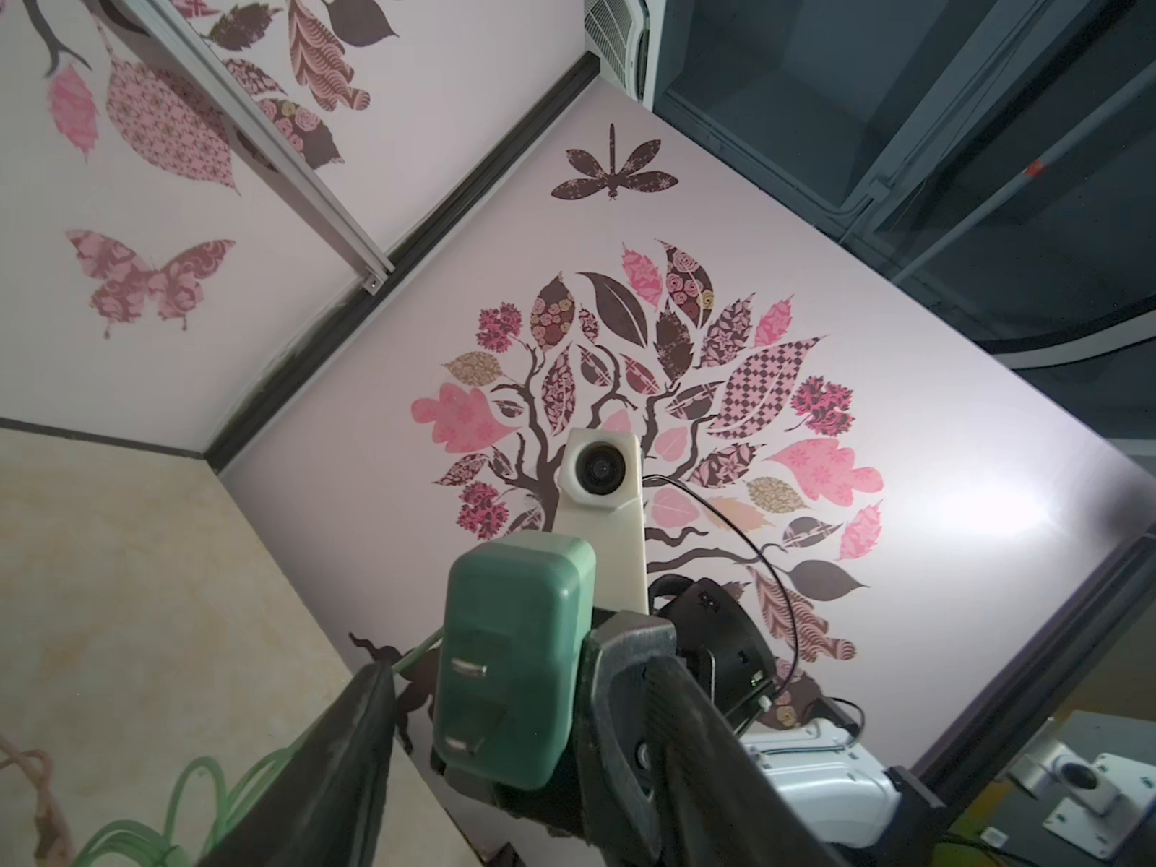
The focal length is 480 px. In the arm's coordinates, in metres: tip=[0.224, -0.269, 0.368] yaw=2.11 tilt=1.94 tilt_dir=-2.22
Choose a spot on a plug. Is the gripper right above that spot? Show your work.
Plug: at (511, 660)
Where the gripper would land: (510, 692)
Offset right in the picture ~ -0.003 m
Offset up in the picture ~ 0.002 m
Picture right, in the arm's axes = (cos(yaw), sin(yaw)) = (cos(2.11), sin(2.11)) = (-0.513, 0.858)
Picture up, in the arm's axes = (-sin(yaw), cos(yaw)) = (-0.858, -0.513)
Move = offset right * picture right + offset up * picture up = -0.003 * (-0.513, 0.858) + 0.002 * (-0.858, -0.513) = (0.000, -0.004) m
New position = tip + move = (0.224, -0.269) + (0.000, -0.004) = (0.224, -0.273) m
Distance to move = sqrt(0.000**2 + (-0.004)**2) = 0.004 m
Lined up (within 0.02 m)? 0.004 < 0.02, so yes
